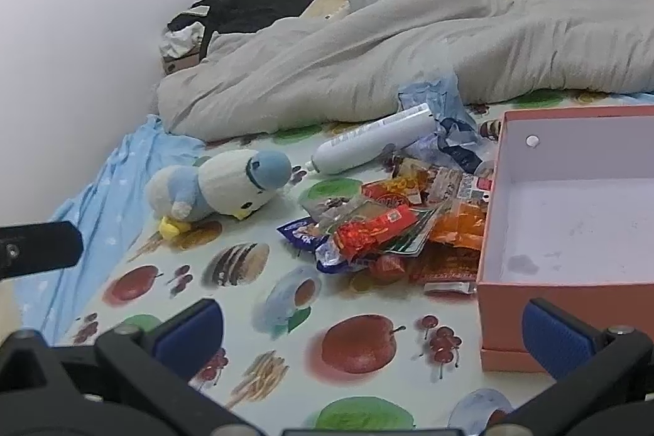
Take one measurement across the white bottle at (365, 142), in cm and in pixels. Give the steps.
Actual size ≈ 23.5 cm
Opposite edges: (306, 167), (433, 115)
Apparent size = √((433 − 306)² + (167 − 115)²) = 137 px
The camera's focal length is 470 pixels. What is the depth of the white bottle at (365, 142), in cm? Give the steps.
Depth = focal length × actual size ÷ apparent size = 470 × 23.5 ÷ 137 = 80.6 cm
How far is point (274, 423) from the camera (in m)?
0.415
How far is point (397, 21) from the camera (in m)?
1.036
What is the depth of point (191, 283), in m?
0.647
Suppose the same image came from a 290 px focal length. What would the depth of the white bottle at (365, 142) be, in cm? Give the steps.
Depth = focal length × actual size ÷ apparent size = 290 × 23.5 ÷ 137 = 49.7 cm
